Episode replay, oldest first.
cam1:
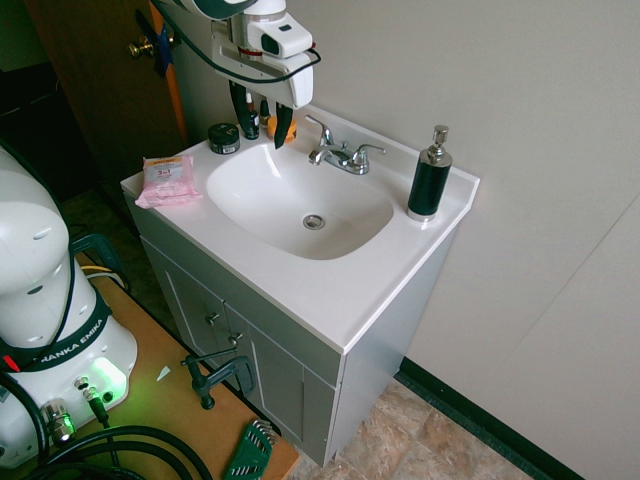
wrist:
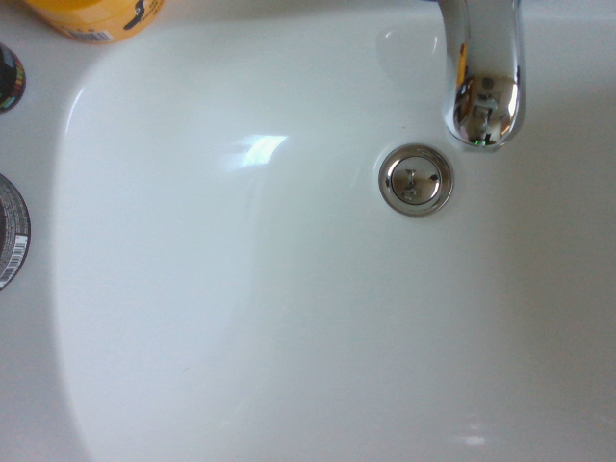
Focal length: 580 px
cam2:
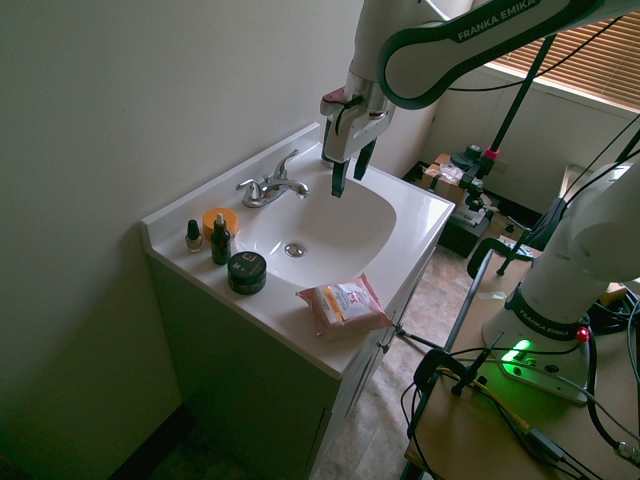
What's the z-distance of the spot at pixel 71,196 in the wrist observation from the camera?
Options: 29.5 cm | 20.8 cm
29.5 cm
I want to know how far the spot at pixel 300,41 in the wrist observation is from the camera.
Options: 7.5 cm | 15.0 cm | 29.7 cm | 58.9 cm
29.7 cm
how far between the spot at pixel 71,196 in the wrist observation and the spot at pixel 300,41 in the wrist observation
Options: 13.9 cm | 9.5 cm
13.9 cm
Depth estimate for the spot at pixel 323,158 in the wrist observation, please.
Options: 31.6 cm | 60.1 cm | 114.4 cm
31.6 cm
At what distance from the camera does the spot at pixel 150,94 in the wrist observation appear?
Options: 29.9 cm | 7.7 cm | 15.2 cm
29.9 cm
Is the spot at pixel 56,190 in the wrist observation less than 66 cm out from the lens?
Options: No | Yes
Yes
